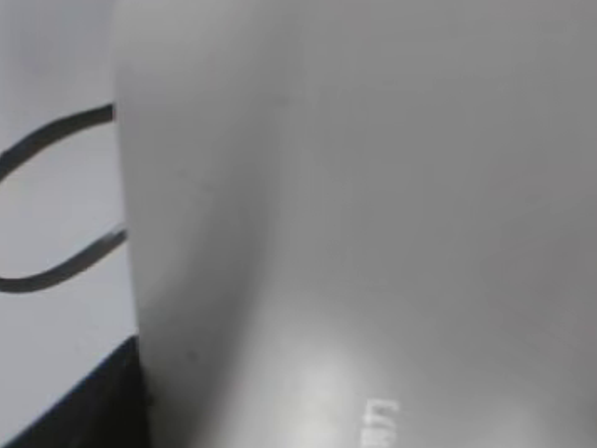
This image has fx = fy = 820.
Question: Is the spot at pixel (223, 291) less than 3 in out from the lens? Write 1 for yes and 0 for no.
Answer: 0

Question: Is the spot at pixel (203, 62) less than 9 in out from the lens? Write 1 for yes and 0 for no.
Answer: 1

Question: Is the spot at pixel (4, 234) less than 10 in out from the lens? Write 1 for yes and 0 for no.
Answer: 1

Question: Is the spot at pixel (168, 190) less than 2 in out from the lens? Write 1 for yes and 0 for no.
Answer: 0

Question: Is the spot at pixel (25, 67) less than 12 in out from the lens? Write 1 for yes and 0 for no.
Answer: 1

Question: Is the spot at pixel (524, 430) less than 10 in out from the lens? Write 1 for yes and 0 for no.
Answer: 1

